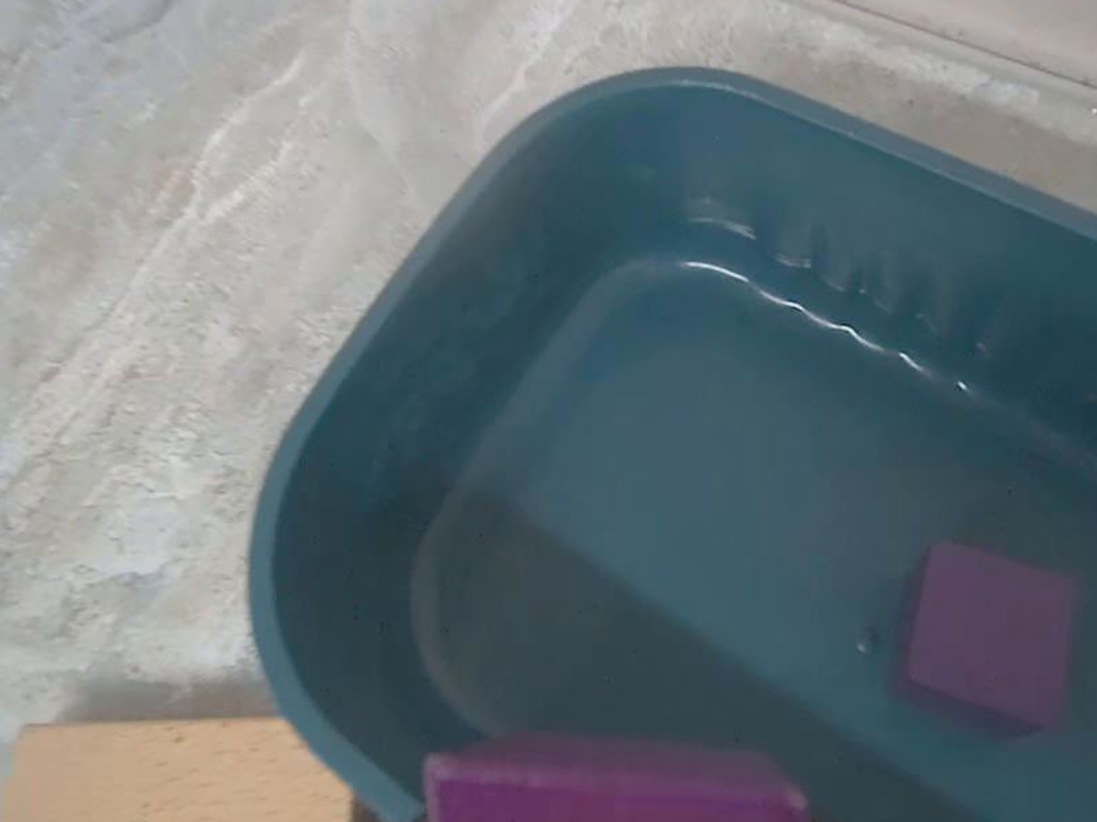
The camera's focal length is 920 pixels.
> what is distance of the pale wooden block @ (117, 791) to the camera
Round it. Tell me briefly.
The pale wooden block @ (117, 791) sits 22 centimeters from the camera.
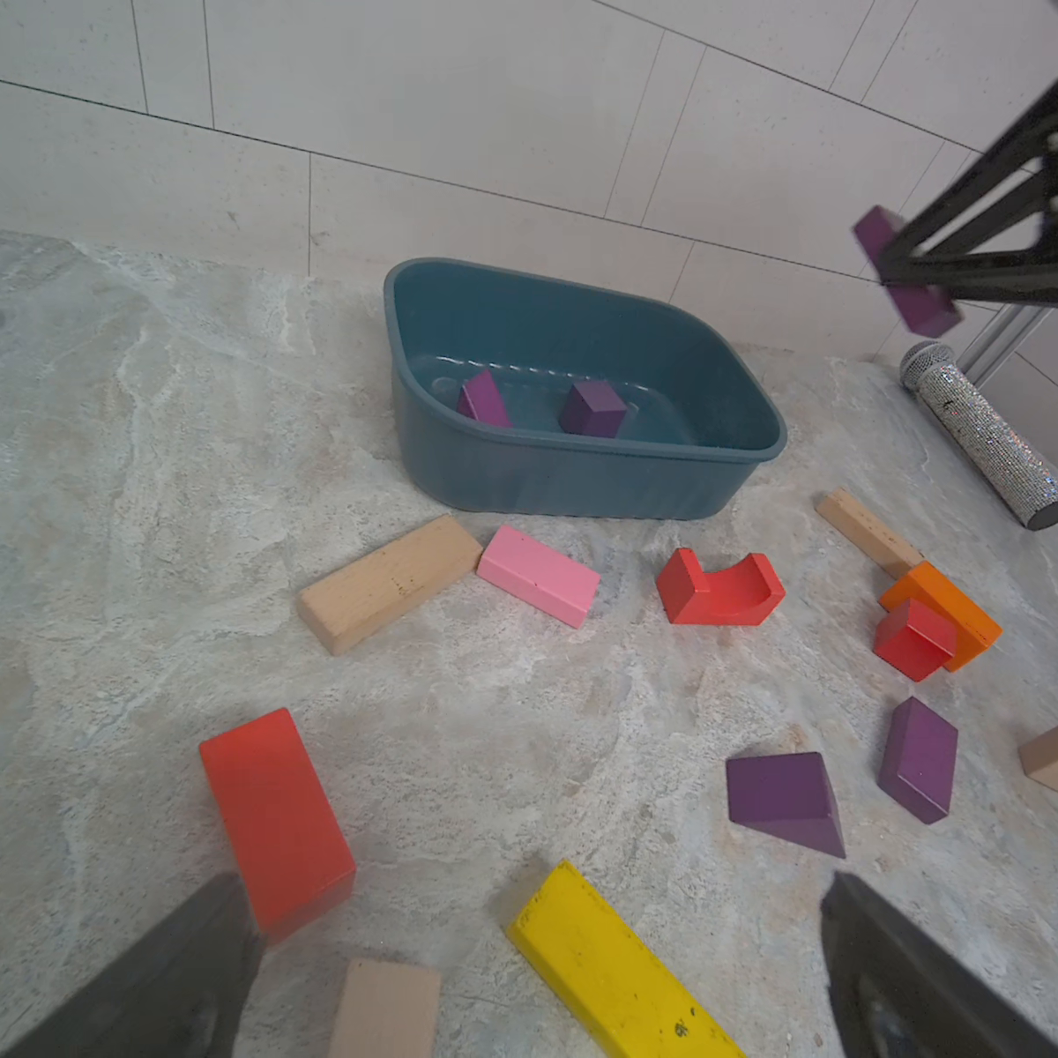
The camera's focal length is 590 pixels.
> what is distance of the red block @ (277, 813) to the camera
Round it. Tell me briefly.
The red block @ (277, 813) sits 20 centimeters from the camera.
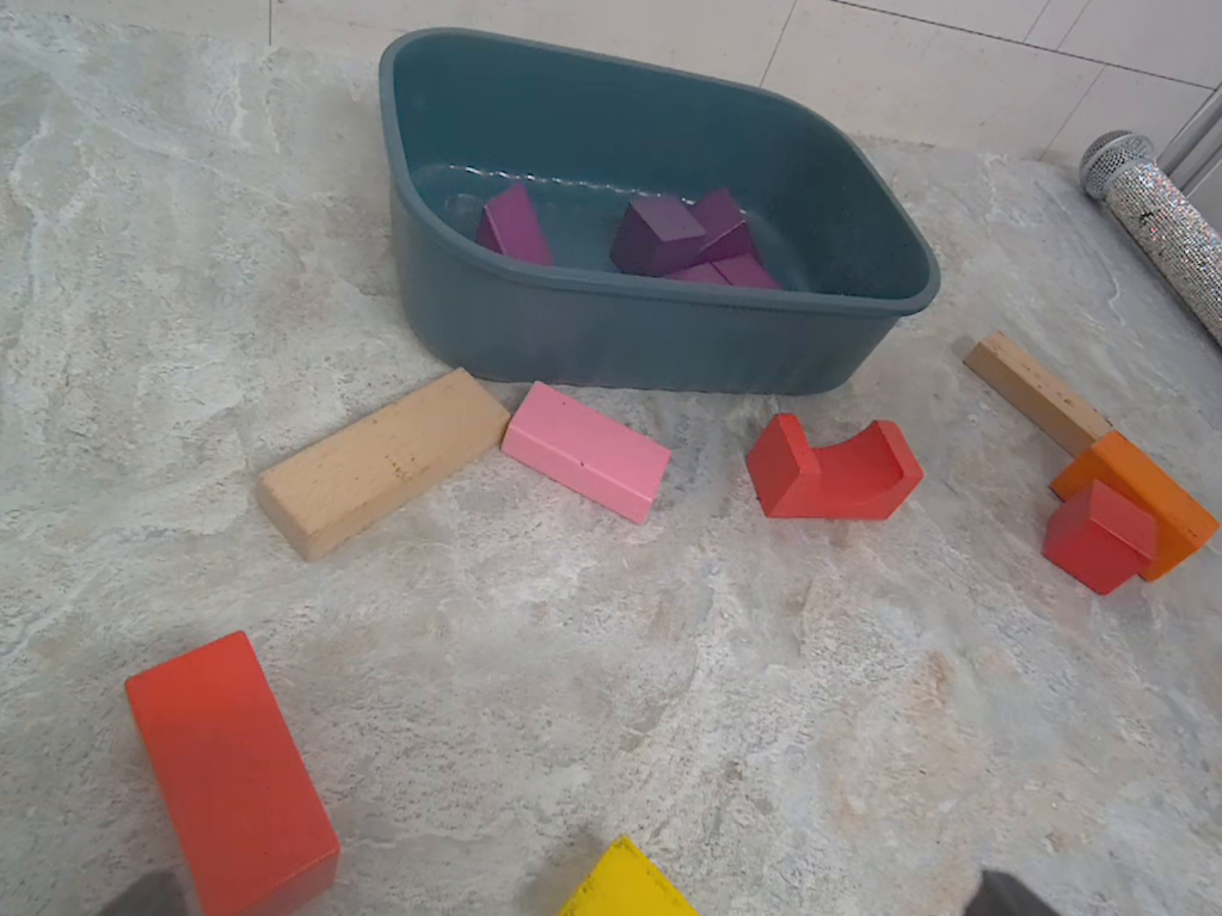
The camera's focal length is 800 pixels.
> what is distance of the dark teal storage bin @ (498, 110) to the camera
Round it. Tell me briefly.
The dark teal storage bin @ (498, 110) sits 42 centimeters from the camera.
